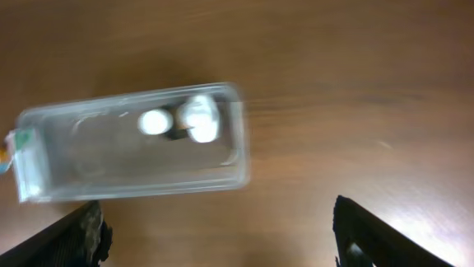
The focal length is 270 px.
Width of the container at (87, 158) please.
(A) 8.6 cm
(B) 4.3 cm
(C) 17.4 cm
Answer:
C
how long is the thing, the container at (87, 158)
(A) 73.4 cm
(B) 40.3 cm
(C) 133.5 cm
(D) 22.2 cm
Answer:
B
